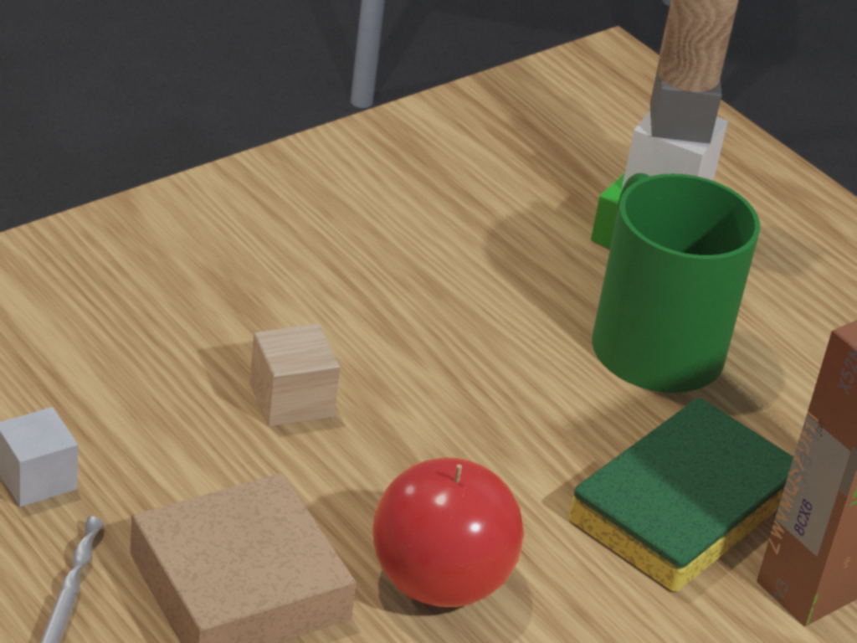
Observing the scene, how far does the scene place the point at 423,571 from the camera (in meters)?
1.06

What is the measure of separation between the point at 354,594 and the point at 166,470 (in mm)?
141

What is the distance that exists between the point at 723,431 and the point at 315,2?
71.23 inches

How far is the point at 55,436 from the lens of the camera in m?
1.11

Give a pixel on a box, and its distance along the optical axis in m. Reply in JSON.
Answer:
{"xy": [242, 565], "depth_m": 1.063}

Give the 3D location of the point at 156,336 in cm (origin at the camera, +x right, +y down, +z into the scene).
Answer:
(-15.5, 0.8, 123.4)

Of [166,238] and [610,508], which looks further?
[166,238]

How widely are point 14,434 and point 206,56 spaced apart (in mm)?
1707

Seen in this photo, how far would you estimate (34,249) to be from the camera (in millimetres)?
1282

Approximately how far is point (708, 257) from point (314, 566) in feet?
0.94

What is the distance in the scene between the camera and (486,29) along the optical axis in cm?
289.9

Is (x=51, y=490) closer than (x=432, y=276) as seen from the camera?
Yes

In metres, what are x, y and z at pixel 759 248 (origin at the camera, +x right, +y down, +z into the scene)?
(0.209, -0.046, 1.367)

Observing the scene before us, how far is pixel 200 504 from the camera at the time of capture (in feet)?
3.58

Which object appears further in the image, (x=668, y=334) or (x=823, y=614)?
(x=668, y=334)

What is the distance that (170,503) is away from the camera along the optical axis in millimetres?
1131

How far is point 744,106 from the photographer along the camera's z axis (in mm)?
2824

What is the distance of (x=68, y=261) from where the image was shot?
50.27 inches
